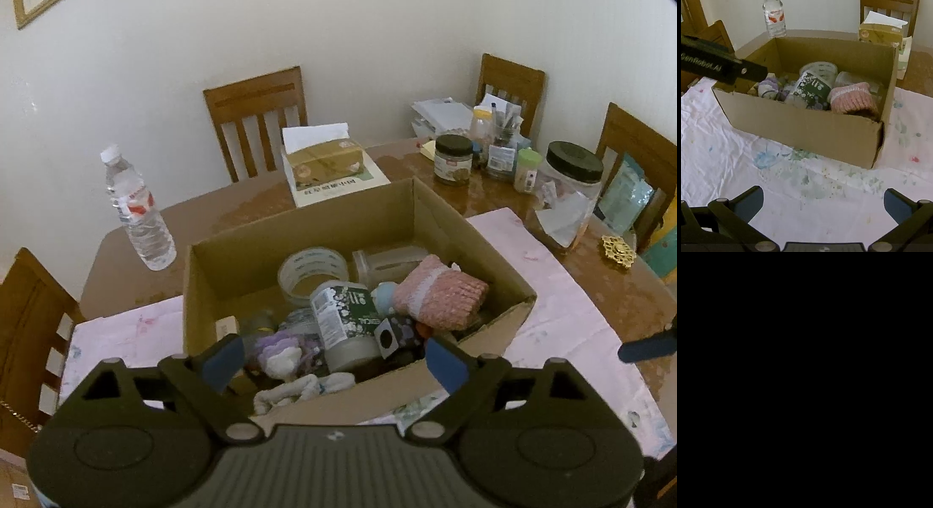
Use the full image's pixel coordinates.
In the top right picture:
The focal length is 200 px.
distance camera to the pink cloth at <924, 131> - 32 cm
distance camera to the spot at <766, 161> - 32 cm
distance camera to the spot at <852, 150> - 27 cm
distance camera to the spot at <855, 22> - 124 cm
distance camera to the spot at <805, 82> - 34 cm
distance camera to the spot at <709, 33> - 66 cm
